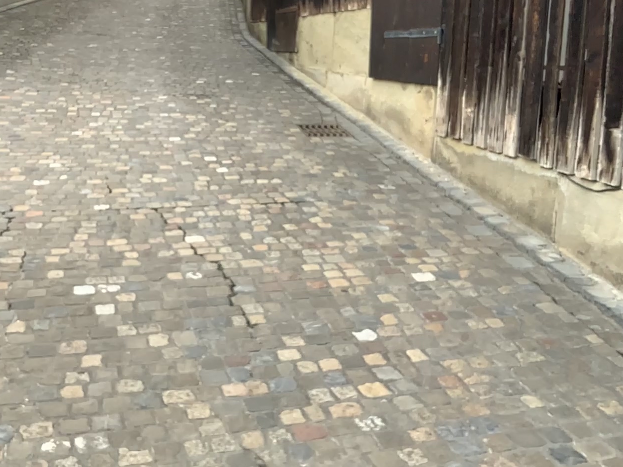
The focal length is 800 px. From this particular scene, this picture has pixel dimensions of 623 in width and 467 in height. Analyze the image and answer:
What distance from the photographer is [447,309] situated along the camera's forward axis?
3519 millimetres

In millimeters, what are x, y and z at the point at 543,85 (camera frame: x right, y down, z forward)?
(1201, -770, 4227)

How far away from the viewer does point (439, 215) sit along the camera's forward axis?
15.5ft

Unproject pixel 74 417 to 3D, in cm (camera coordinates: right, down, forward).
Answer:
(-76, 59, 255)

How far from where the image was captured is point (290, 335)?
10.5ft

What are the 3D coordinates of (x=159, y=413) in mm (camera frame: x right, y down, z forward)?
(-497, 590, 2617)

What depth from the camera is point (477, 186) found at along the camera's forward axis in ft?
16.7

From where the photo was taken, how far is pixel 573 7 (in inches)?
154

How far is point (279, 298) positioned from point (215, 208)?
1237mm

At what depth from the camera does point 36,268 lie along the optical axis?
3637mm

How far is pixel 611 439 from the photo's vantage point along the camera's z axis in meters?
2.66

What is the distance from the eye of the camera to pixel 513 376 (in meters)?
3.00

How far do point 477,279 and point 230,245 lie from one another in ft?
3.99

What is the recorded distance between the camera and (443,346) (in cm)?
319
